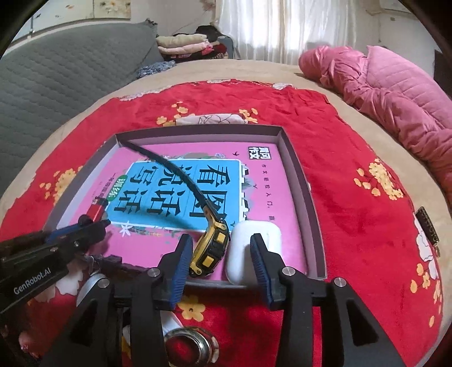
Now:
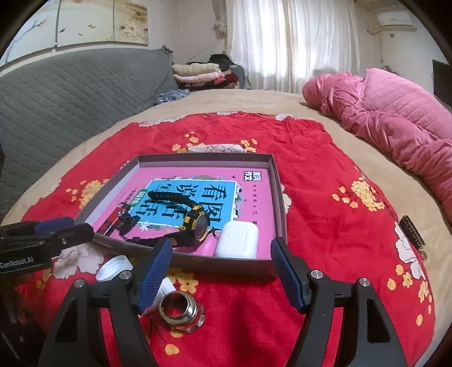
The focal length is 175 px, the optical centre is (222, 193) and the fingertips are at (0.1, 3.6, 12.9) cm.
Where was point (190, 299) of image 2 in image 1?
[199, 339]
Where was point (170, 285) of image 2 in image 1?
[172, 321]
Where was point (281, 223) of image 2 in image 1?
[309, 220]
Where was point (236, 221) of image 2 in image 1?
[252, 221]
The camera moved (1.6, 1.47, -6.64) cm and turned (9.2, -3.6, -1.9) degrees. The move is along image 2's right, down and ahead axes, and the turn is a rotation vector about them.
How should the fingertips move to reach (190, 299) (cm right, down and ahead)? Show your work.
Same point in image 1: (199, 339)
Lens distortion: too large to triangulate
Estimated depth ~ 13.3 cm
Right of the camera ~ -2.9 cm
Down from the camera ~ 9.4 cm
From the fingertips = (right, down, depth) - fingertips = (-2.9, 9.4, 13.3) - (0.1, 3.6, 12.9) = (-3.0, 5.8, 0.4) cm
Would the fingertips close on that exact spot? no
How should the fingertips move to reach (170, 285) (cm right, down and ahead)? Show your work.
Same point in image 1: (172, 321)
Lens distortion: too large to triangulate
Estimated depth ~ 15.2 cm
Right of the camera ~ -5.3 cm
Down from the camera ~ 9.2 cm
From the fingertips = (right, down, depth) - fingertips = (-5.3, 9.2, 15.2) - (0.1, 3.6, 12.9) = (-5.4, 5.6, 2.3) cm
Would the fingertips close on that exact spot? no
